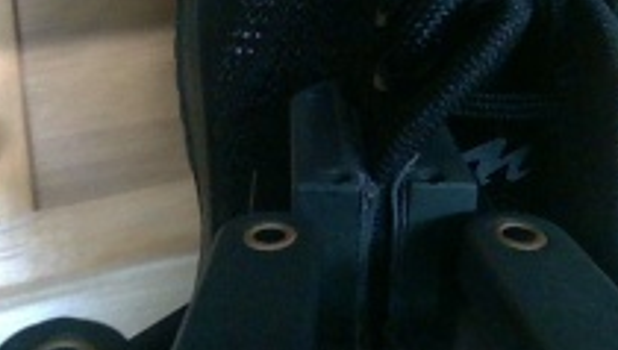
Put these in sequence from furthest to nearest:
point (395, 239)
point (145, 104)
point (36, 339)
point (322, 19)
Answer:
point (145, 104)
point (322, 19)
point (395, 239)
point (36, 339)

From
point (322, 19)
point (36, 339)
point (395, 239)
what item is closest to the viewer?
point (36, 339)

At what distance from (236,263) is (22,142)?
0.470ft

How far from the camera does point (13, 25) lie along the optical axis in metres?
0.205

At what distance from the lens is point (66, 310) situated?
0.184 meters

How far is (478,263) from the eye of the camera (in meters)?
0.075

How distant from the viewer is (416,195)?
83mm

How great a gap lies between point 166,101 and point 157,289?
6.0 cm

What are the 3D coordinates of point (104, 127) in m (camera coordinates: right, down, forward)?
(-0.064, -0.015, 0.199)

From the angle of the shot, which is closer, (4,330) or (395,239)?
(395,239)

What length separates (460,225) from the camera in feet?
0.276

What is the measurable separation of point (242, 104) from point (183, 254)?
8.3 centimetres

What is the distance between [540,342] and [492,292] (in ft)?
0.033

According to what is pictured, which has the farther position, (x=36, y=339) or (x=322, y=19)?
(x=322, y=19)

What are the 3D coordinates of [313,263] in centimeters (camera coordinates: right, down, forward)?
(0.0, 1.0, 7.1)

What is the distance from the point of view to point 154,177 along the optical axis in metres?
0.195

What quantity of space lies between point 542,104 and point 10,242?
147 millimetres

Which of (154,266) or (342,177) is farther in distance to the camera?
(154,266)

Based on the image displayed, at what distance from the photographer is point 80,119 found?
199 mm

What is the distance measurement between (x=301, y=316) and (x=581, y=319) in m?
0.027

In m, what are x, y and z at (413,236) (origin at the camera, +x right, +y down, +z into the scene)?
(0.014, 0.008, 0.085)

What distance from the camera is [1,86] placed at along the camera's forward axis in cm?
19.5

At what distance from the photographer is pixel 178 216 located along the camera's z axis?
18.9cm
